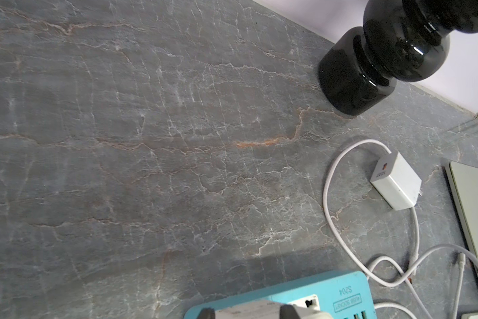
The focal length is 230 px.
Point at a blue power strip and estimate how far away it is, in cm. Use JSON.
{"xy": [334, 292], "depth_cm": 19.0}
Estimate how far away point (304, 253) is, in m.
0.222
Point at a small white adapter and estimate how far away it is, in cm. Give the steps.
Location: (395, 179)
Opposite edges: (381, 194), (412, 169)
Size in the image = sqrt((412 - 381)**2 + (194 - 169)**2) = 40 px
True size ~ 5.1 cm
Distance = focal length * true size / size in the image = 230 * 5.1 / 40 = 29.3 cm
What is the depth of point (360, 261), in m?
0.251
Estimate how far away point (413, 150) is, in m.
0.367
